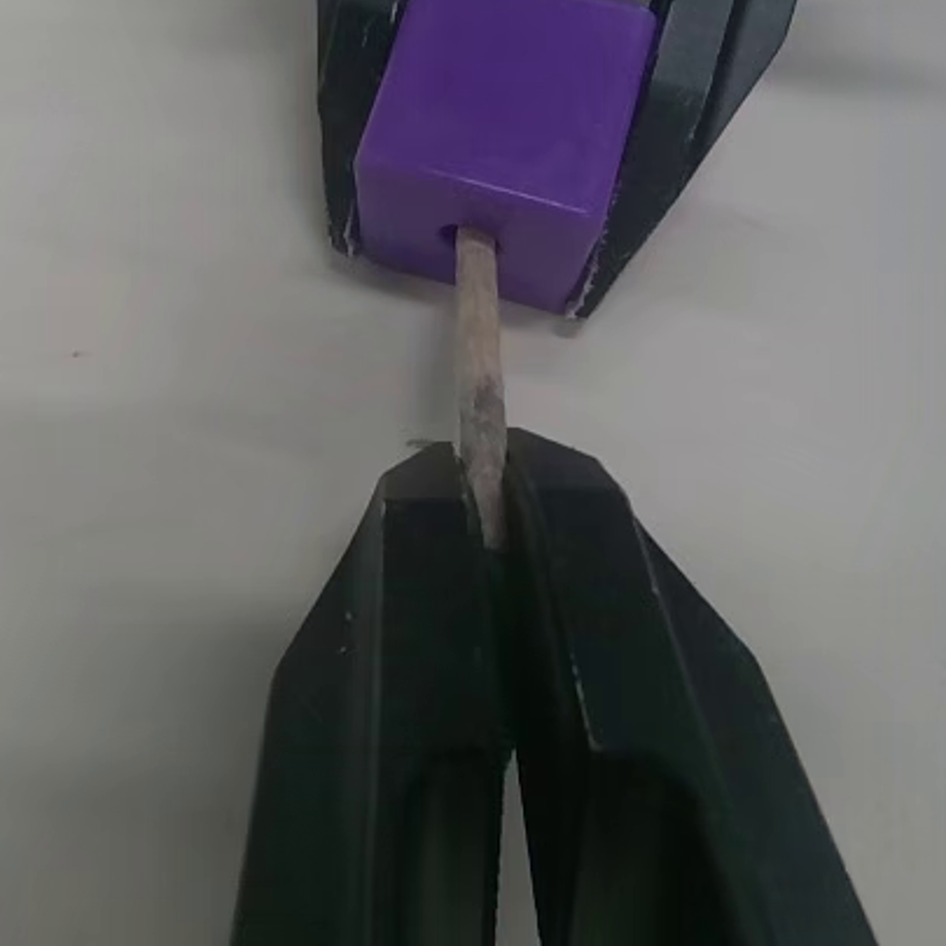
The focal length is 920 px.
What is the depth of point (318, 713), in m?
0.062
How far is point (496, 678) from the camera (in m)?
0.061
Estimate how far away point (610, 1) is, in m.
0.113
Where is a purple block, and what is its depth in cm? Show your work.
Pixel: (508, 92)
Opposite edges: (377, 99), (618, 164)
Span in pixels = √((618 - 377)² + (164 - 99)²) = 250 px
Real span ≈ 2.9 cm
Depth = focal length × real span / span in pixels = 920 × 2.9 / 250 = 10.7 cm
